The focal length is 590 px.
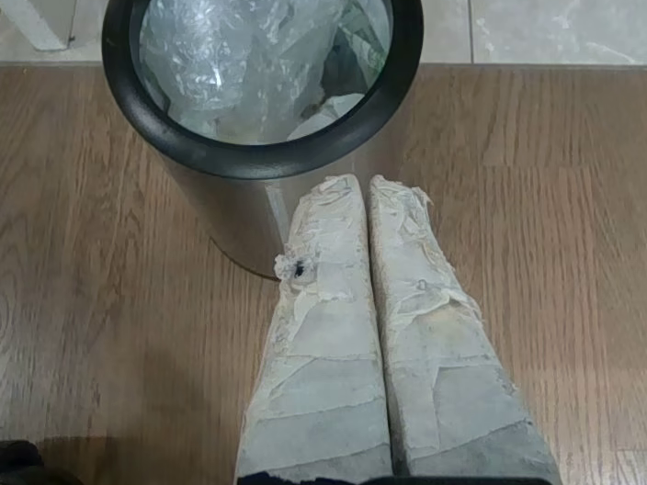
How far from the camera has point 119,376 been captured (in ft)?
2.140

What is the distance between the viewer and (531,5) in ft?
2.480

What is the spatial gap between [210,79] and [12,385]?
1.547 feet

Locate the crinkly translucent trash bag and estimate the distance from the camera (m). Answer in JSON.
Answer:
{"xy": [244, 16], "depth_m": 0.377}

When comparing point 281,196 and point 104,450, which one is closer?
point 281,196

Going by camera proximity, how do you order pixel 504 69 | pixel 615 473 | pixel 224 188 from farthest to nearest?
1. pixel 504 69
2. pixel 615 473
3. pixel 224 188

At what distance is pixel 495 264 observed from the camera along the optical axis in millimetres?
673

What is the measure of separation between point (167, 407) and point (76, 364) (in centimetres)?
11.5

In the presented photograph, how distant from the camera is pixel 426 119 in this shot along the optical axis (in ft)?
2.360

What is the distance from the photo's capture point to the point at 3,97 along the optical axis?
73.8cm

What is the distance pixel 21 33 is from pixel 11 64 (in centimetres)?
4.7

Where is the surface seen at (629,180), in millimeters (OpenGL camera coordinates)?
(355, 72, -696)

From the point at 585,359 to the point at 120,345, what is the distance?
51.0 cm

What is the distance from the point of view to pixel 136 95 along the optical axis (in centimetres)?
36.4

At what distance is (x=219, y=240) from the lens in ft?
1.950

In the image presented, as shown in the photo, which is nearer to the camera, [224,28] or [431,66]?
[224,28]

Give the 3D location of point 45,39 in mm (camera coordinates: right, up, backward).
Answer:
(-347, 253, -724)

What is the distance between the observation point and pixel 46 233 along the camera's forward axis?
69.3cm
